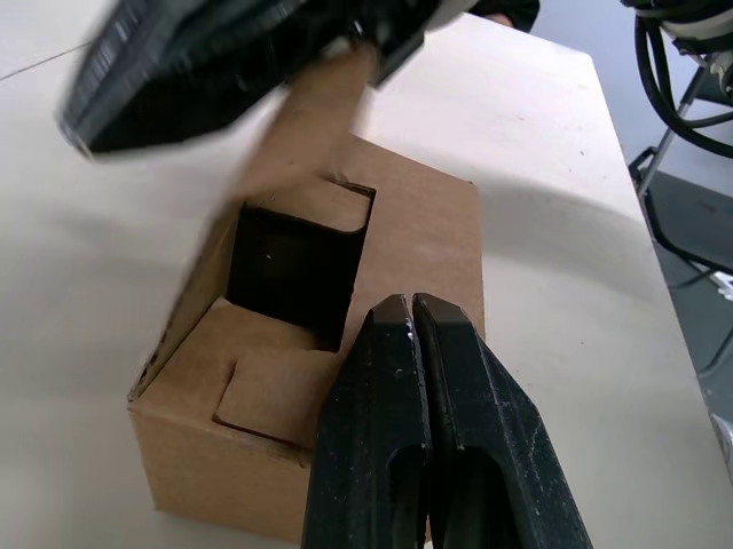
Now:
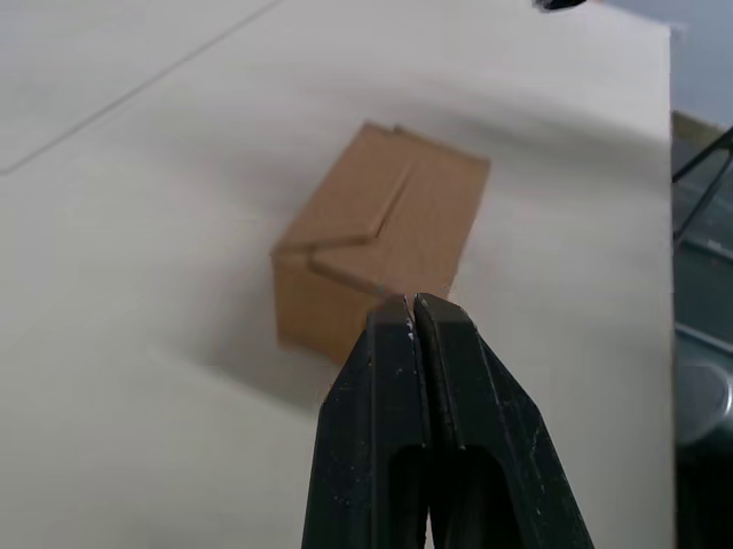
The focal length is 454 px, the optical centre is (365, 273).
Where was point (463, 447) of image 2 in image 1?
on the gripper
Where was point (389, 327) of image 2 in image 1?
on the gripper
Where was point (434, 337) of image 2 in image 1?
on the gripper
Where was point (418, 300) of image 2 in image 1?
on the gripper
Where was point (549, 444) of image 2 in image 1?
on the gripper
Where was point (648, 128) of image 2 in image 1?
[602, 150]
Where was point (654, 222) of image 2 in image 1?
[638, 250]
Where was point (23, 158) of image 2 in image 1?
out of view
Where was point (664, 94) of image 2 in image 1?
[606, 117]
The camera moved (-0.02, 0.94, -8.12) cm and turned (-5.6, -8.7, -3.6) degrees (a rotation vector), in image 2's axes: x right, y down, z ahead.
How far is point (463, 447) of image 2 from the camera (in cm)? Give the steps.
Match in image 1: it moves with the camera, so can't triangulate
Depth by eye ≈ 5.6 cm
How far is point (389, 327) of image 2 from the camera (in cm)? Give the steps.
Match in image 1: it moves with the camera, so can't triangulate
Depth by eye ≈ 7.5 cm
